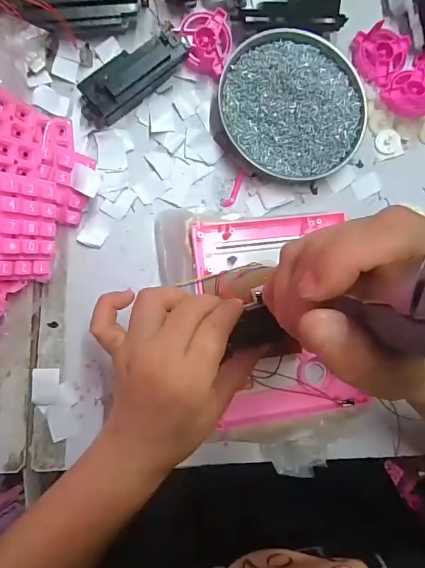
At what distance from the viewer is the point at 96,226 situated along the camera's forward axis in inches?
13.32

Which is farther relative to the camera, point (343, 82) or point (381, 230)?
point (343, 82)

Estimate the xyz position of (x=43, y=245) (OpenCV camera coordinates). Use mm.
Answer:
(-124, -28, 287)

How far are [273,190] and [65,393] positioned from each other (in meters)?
0.255

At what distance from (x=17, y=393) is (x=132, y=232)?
0.525 feet

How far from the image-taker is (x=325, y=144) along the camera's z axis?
0.353m

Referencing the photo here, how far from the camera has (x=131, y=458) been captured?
0.266 m

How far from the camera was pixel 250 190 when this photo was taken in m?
0.362

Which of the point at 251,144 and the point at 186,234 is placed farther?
the point at 251,144

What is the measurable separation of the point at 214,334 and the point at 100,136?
21.1 cm

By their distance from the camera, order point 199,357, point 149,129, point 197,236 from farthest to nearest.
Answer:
point 149,129 → point 197,236 → point 199,357

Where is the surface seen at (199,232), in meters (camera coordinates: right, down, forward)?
(-0.010, -0.041, 0.314)

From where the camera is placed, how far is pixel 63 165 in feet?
1.024

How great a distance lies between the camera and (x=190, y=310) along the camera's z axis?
0.851 ft

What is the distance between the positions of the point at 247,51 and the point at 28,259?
0.260m

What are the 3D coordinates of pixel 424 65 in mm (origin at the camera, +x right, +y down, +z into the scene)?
(208, -214, 384)

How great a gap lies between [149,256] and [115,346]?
11.0 centimetres

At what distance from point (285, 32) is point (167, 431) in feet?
1.153

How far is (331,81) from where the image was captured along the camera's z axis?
1.156ft

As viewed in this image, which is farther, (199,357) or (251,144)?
(251,144)

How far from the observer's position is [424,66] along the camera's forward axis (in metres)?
0.383

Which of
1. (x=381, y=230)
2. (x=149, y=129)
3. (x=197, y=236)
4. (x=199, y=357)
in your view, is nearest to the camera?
(x=381, y=230)

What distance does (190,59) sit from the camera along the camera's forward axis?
1.153ft
